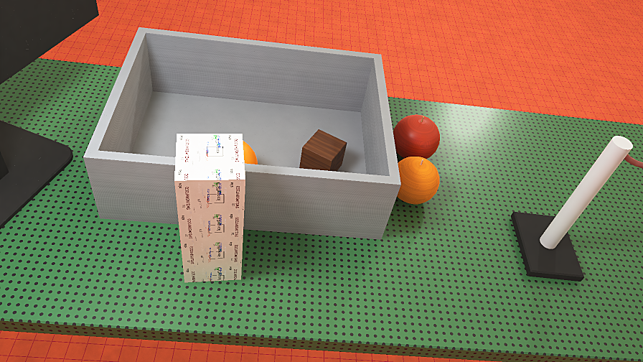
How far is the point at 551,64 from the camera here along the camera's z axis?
2490 millimetres

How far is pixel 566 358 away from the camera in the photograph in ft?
2.270

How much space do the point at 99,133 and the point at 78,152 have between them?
6.31 inches

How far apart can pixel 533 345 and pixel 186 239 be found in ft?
1.528

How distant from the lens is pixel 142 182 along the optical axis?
682 mm

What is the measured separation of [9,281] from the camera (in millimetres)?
652

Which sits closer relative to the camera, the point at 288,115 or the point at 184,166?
the point at 184,166

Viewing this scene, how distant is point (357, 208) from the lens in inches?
28.48

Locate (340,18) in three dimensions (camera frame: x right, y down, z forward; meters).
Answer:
(0.091, -0.776, 2.516)

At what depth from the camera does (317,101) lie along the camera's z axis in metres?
0.949

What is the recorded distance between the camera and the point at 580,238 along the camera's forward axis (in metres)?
0.832

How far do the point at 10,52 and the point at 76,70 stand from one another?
228 millimetres

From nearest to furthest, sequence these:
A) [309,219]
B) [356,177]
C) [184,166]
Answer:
[184,166], [356,177], [309,219]

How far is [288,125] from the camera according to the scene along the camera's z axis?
916 millimetres

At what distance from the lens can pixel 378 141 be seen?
0.787 metres

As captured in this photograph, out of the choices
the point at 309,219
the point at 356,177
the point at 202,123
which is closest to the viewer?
the point at 356,177

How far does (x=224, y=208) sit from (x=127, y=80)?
0.994 feet

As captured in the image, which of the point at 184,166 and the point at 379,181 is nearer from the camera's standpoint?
the point at 184,166

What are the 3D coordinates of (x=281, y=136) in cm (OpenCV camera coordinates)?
(-6.7, -7.5, 89.3)

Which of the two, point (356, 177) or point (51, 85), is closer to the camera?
point (356, 177)

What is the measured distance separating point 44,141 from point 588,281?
2.758 ft

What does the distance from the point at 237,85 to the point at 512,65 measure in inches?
73.68

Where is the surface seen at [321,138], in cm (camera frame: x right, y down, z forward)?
(-0.1, -6.6, 82.6)
